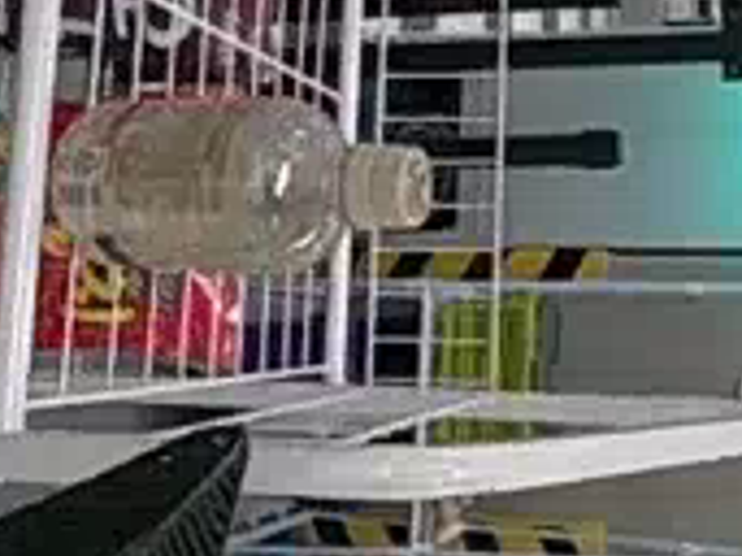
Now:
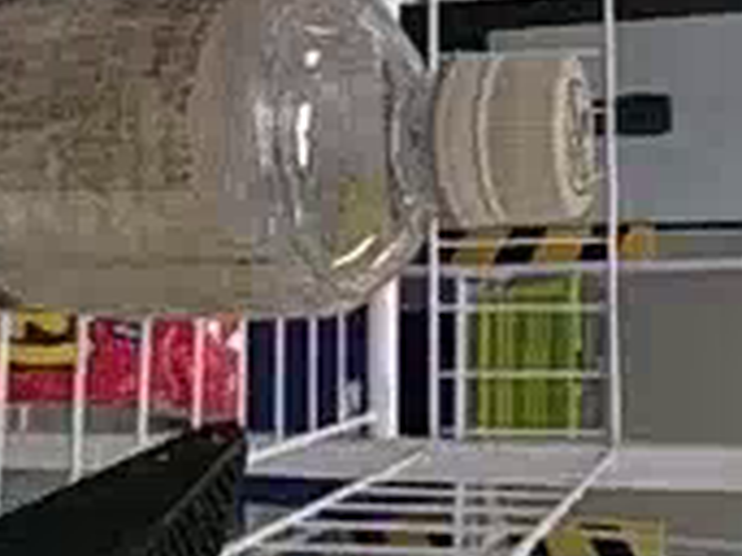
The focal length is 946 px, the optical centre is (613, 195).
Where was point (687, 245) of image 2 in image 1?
[637, 269]
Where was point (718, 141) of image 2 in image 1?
[663, 175]
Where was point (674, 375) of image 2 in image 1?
[623, 389]
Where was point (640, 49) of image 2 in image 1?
[593, 93]
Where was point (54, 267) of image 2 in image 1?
[156, 244]
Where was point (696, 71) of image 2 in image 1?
[654, 108]
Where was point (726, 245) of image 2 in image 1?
[676, 270]
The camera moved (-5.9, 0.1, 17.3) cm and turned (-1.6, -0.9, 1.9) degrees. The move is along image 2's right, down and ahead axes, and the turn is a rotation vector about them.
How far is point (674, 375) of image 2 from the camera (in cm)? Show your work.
Same point in image 1: (623, 389)
Lens distortion: small
With the camera's turn undone = (623, 389) rotated by (1.6, 0.9, -1.9) degrees = (644, 361)
Parallax in x = 644 − 674 = -30 px
Pixels from centre = 644 − 613 = 31 px
Depth = (focal length × move right − pixels from centre × move ahead) ÷ parallax = (946 × (-5.9) − 31 × 17.3) ÷ (-30) = (-5581.4 − 536.3) ÷ (-30) = -6117.7 ÷ (-30) = 203.9 cm
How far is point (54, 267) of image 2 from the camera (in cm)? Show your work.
Same point in image 1: (156, 244)
Lens distortion: small
With the camera's turn undone = (156, 244) rotated by (1.6, 0.9, -1.9) degrees = (176, 232)
Parallax in x = 176 − 54 = 122 px
Pixels from centre = 176 − 613 = -437 px
Depth = (focal length × move right − pixels from centre × move ahead) ÷ parallax = (946 × (-5.9) − (-437) × 17.3) ÷ 122 = (-5581.4 − (-7560.1)) ÷ 122 = 1978.7 ÷ 122 = 16.2 cm
